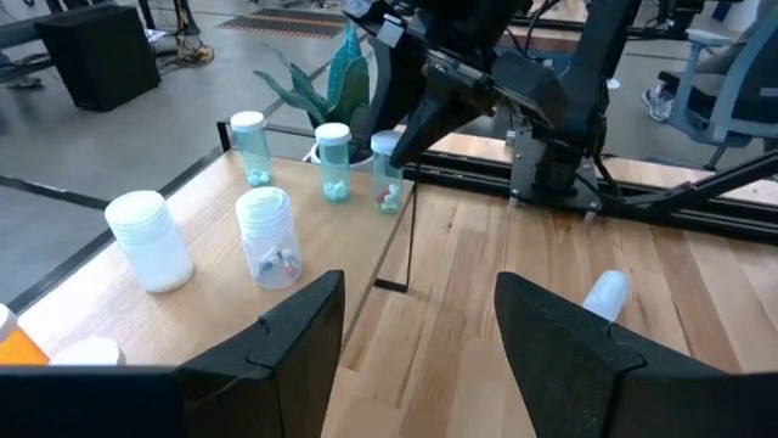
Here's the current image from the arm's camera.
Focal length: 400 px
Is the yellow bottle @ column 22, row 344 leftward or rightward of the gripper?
Left

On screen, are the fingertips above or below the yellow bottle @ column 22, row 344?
Above

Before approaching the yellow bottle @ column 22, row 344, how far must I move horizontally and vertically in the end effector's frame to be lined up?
Left: 0.176 meters, down: 0.056 meters

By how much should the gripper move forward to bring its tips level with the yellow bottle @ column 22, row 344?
0.049 meters

